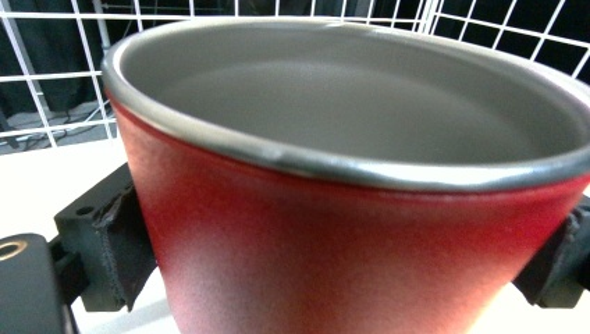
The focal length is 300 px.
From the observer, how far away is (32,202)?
0.227 m

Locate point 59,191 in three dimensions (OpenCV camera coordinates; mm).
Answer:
(-190, 19, 241)

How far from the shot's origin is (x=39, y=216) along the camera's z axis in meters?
0.216

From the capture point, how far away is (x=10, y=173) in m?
0.254

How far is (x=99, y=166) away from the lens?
0.273 meters

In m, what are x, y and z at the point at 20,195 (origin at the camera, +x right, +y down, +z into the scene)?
(-0.213, 0.022, 0.232)

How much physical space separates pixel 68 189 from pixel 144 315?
0.158 meters

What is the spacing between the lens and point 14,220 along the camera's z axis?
210 millimetres

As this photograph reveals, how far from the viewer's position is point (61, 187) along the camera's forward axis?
24.5 centimetres

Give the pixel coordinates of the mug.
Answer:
(334, 230)

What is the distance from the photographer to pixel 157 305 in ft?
0.484

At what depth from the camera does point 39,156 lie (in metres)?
0.279
